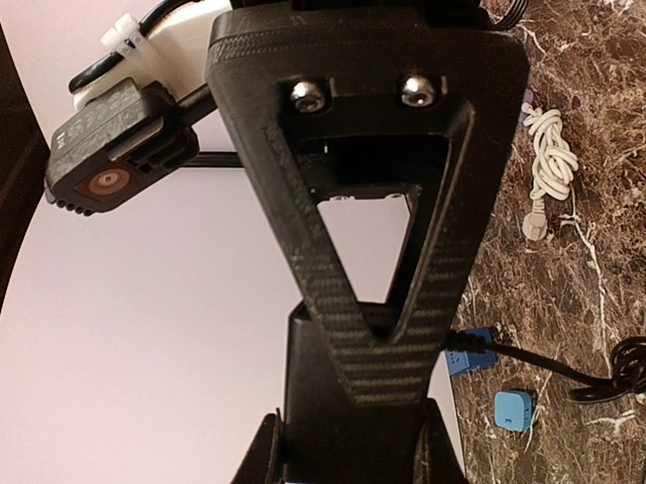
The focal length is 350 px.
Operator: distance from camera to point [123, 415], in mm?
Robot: 494 millimetres
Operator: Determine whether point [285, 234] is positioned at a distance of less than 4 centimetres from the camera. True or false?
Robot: false
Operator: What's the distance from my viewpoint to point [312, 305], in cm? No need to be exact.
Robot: 7 centimetres
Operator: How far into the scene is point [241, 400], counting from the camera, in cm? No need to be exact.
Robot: 55 centimetres
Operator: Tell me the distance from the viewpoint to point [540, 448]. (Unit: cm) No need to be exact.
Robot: 33 centimetres
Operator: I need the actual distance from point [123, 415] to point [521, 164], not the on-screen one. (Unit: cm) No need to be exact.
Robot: 75 centimetres
